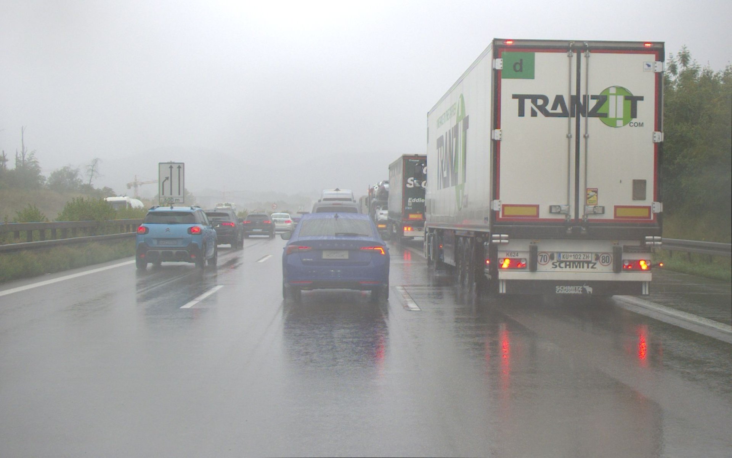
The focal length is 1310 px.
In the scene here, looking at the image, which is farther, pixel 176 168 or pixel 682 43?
pixel 176 168

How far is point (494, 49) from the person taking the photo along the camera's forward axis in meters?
19.4

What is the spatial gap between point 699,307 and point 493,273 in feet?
9.99

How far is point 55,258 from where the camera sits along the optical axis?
99.3ft

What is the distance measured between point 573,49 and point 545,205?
2334mm

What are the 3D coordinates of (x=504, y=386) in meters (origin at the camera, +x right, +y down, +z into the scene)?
(2.08, 2.37, 19.26)

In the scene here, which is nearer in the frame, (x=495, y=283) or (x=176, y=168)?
(x=495, y=283)

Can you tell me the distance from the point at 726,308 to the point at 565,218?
2.67 m

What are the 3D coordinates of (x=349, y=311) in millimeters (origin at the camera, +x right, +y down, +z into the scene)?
(-225, 1341, 20354)

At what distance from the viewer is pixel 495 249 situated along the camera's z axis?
19415 millimetres

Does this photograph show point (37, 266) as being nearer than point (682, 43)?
No

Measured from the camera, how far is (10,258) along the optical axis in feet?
89.5

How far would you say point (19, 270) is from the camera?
88.0 ft

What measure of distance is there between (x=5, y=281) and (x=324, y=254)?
8.42m

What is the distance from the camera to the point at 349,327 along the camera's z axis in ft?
67.1

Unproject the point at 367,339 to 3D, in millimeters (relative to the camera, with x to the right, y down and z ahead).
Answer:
(60, 1780, 20415)

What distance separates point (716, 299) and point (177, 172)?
47.6m

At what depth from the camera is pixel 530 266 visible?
1940 centimetres

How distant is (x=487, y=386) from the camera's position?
19270mm

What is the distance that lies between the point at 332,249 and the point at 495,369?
10.4ft

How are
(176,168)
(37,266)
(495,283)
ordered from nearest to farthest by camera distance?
(495,283) → (37,266) → (176,168)

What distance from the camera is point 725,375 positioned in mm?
19026

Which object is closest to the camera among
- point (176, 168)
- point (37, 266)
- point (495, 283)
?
point (495, 283)
